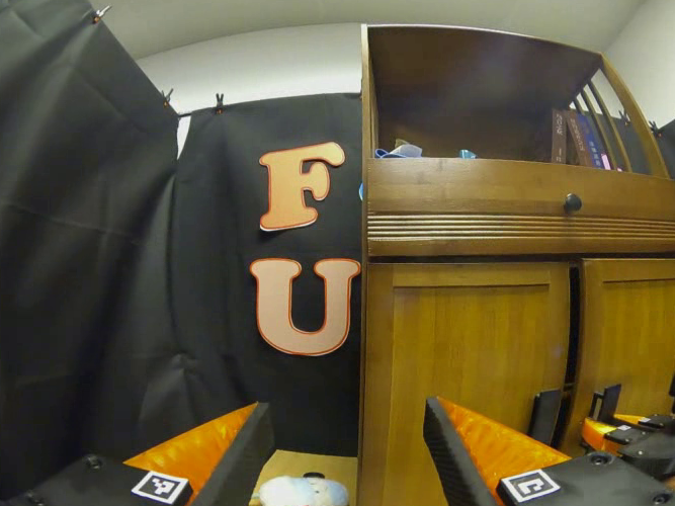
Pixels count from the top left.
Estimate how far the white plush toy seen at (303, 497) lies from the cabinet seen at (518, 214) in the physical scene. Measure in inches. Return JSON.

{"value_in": 27.0}

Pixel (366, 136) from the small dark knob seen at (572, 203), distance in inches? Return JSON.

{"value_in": 12.7}

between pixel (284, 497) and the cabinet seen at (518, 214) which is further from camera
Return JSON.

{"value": "pixel (284, 497)"}

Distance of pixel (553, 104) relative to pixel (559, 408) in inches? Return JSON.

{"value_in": 34.9}

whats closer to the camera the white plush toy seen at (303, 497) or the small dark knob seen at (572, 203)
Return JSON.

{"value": "small dark knob"}

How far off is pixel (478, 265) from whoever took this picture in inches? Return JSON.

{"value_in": 15.3}

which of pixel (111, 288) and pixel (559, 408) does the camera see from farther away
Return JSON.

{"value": "pixel (111, 288)"}

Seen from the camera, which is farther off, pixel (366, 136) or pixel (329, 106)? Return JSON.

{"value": "pixel (329, 106)"}

